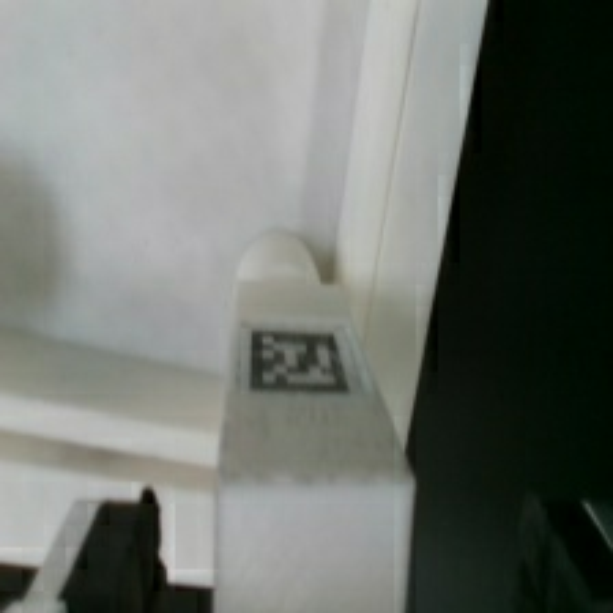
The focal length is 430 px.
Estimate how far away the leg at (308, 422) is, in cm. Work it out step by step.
Physical size ≈ 3.0 cm
Edge pixels: (223, 422), (392, 422)
Apparent size = 392 − 223 = 169 px
Depth = focal length × physical size ÷ apparent size = 430 × 3.0 ÷ 169 = 7.6 cm
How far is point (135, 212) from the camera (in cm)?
14.5
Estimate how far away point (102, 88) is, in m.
0.137
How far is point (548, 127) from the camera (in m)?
0.167
